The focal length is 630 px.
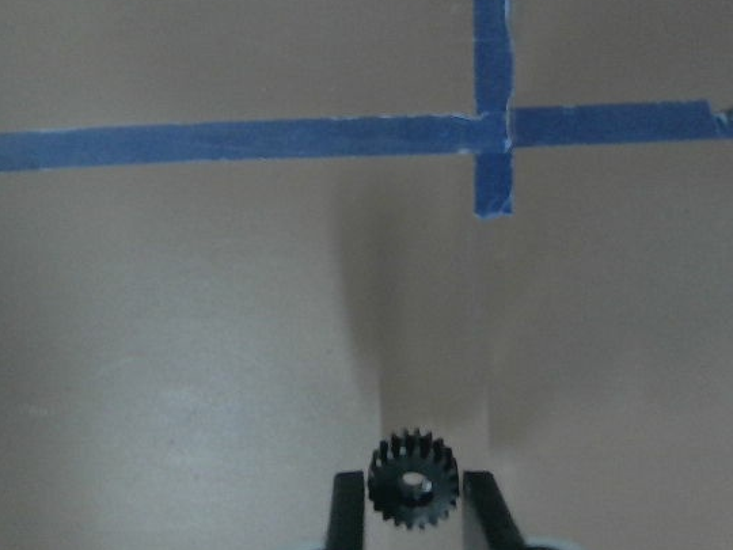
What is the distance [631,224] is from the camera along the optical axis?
0.17 metres

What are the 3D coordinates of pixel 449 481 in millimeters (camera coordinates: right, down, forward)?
(20, 51, 154)

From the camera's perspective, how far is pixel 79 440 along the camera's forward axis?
0.596 feet

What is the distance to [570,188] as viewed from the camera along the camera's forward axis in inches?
6.48

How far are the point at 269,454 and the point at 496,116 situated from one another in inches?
4.40

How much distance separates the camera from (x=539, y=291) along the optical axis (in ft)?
0.56

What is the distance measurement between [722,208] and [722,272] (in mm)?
17

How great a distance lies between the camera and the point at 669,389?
0.17 meters

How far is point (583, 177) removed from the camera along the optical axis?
0.16m

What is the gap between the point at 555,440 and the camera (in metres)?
0.18

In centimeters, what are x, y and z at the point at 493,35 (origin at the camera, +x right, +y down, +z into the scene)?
(3.2, -6.0, 15.9)

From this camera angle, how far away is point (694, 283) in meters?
0.17

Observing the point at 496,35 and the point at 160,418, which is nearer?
the point at 496,35

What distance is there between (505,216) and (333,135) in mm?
50

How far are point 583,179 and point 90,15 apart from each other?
13.4 cm

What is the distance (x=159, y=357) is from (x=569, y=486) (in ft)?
0.40

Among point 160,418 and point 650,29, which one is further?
point 160,418

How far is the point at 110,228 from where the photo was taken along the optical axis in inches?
6.73

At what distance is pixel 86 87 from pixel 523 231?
12.0cm

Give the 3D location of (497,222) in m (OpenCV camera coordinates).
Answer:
(0.035, -0.014, 0.167)
